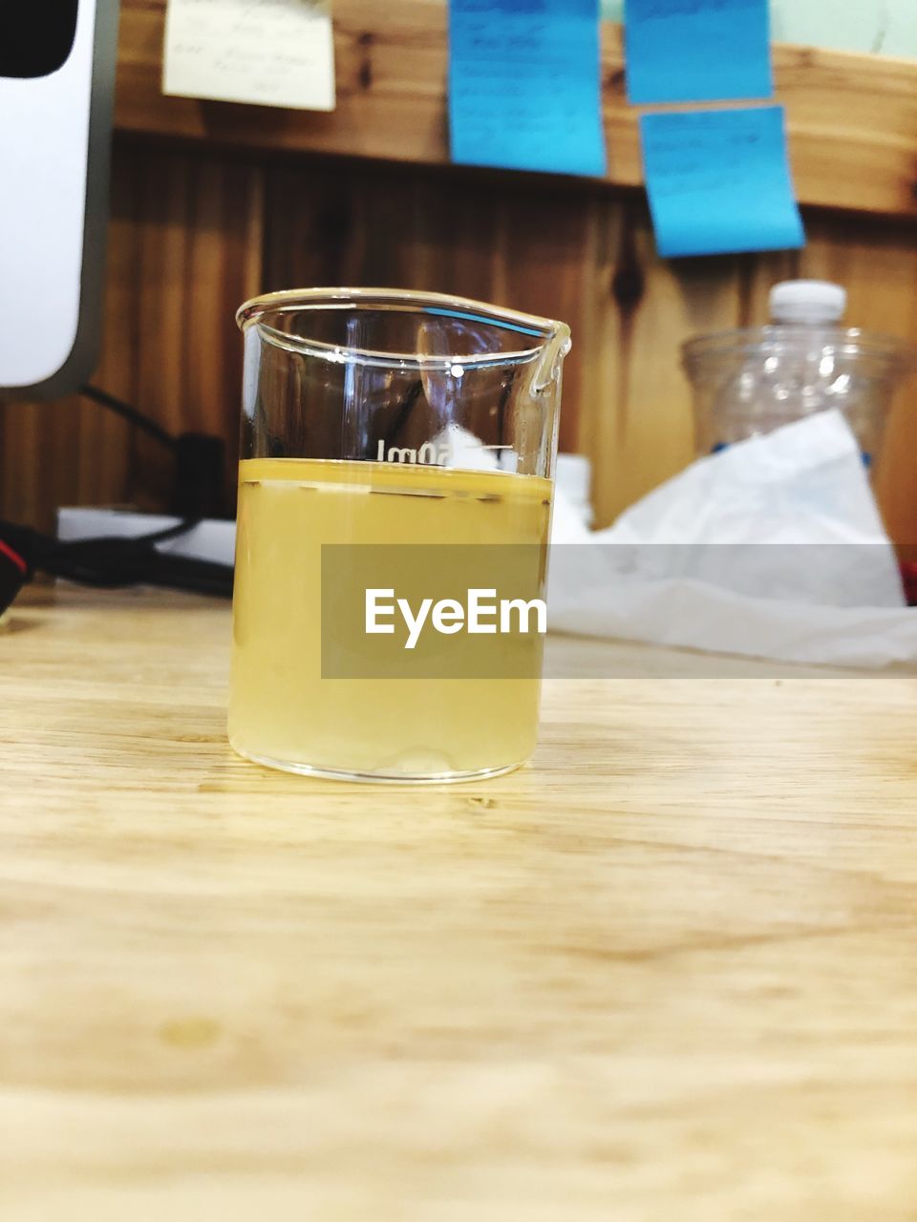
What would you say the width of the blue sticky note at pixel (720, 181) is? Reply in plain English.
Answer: The blue sticky note at pixel (720, 181) is approximately 9.1 cm in width.
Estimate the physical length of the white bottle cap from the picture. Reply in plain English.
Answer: The length of the white bottle cap is about 3.5 cm.
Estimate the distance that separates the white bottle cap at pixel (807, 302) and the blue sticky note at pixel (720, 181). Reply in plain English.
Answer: The 3D distance between the white bottle cap at pixel (807, 302) and the blue sticky note at pixel (720, 181) comes to 9.4 cm.
